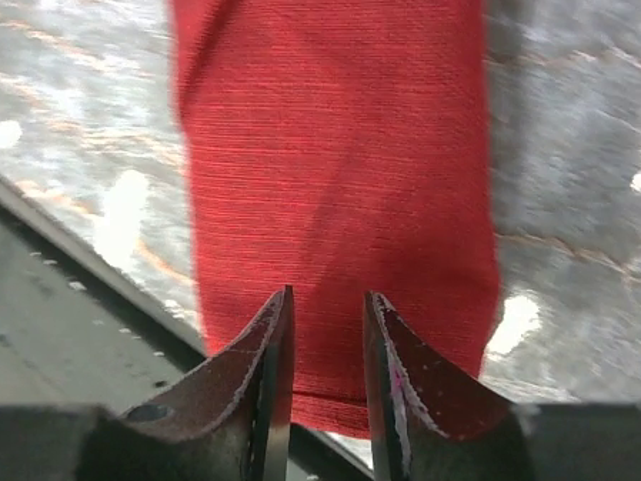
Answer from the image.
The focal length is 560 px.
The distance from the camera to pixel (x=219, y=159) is six inches.
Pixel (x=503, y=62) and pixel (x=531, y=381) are four inches apart.
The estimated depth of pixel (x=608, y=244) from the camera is six inches.
